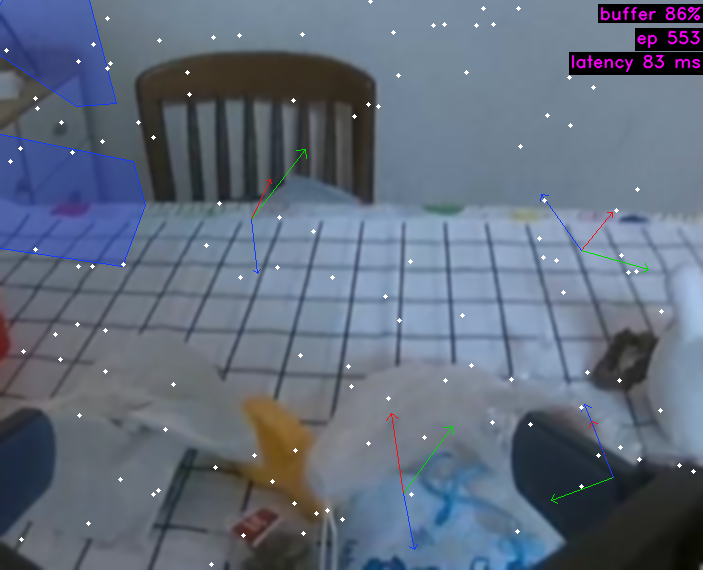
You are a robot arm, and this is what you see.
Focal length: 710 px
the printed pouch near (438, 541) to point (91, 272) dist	16.0 inches.
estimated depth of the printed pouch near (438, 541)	12.8 inches.
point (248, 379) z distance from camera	18.7 inches.
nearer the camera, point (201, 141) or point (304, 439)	Point (304, 439).
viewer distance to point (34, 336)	20.3 inches.
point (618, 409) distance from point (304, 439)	8.0 inches.
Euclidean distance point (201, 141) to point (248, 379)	37.3 inches.
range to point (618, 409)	17.0 inches.
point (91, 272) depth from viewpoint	23.6 inches.
